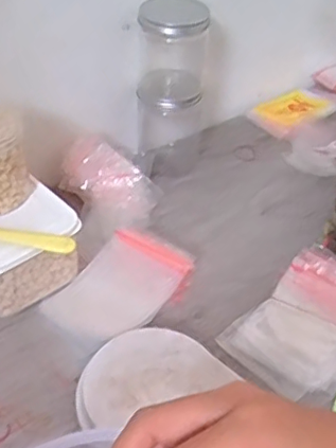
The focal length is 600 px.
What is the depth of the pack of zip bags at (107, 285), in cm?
68.9
